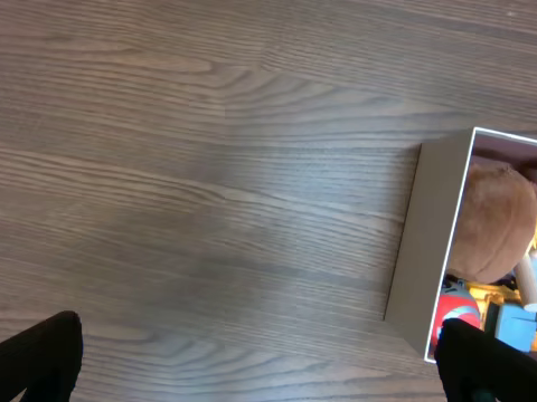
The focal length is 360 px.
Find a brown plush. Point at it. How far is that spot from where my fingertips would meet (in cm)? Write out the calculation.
Where the fingertips would meet: at (258, 330), depth: about 9.5 cm
Brown plush: at (500, 206), depth: about 30.0 cm
Ahead = object depth - fingertip depth = 30.0 - 9.5 = 20.5 cm
Right of the fingertips: about 19.9 cm
Down from the fingertips: about -3.1 cm
Straight-line distance = sqrt(ahead^2 + right^2 + down^2) = sqrt(20.5^2 + 19.9^2 + (-3.1)^2) = 28.7 cm
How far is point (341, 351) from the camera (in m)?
0.380
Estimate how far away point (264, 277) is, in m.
0.377
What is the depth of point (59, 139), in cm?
37.0
